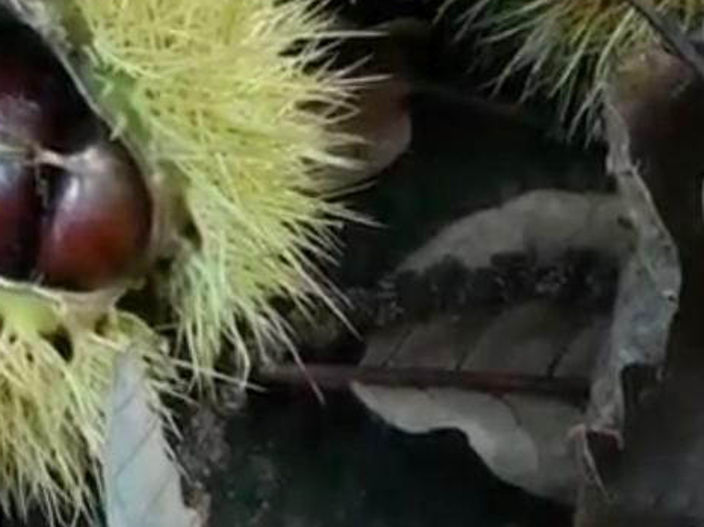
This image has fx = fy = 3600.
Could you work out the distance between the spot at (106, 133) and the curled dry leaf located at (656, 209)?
0.071 metres

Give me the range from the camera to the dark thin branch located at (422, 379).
0.453 metres

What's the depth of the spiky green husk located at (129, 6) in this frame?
0.414 metres

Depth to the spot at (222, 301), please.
0.421 metres

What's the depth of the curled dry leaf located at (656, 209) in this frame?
0.438 metres

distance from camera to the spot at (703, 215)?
0.437 metres

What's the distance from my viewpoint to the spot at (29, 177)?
0.416 metres

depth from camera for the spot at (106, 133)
0.419 metres

